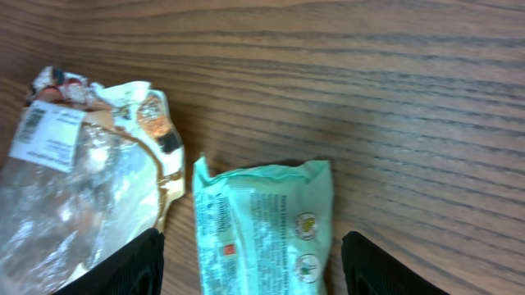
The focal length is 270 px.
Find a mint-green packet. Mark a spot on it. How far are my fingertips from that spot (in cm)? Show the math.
Where the fingertips would meet: at (259, 243), depth ≈ 9.5 cm
Mint-green packet: at (263, 205), depth ≈ 12.3 cm
Forward = object depth - fingertip depth = 12.3 - 9.5 = 2.8 cm
Right of the fingertips ≈ 0.2 cm
Down from the fingertips ≈ -0.7 cm
Distance = sqrt(forward^2 + right^2 + down^2) = sqrt(2.8^2 + 0.2^2 + (-0.7)^2) = 2.9 cm
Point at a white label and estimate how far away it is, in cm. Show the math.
Location: (44, 142)
Edges: (39, 164), (56, 105)
Apparent size = sqrt((56 - 39)^2 + (164 - 105)^2) = 61 px
Actual size ≈ 3.9 cm
Distance = focal length * actual size / apparent size = 270 * 3.9 / 61 = 17.3 cm
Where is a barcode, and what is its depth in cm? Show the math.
Location: (37, 113)
Edges: (23, 142), (39, 109)
Apparent size = sqrt((39 - 23)^2 + (142 - 109)^2) = 37 px
Actual size ≈ 2.3 cm
Distance = focal length * actual size / apparent size = 270 * 2.3 / 37 = 16.8 cm
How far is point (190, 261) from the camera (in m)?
0.170
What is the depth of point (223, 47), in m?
0.169
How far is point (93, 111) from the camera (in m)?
0.169
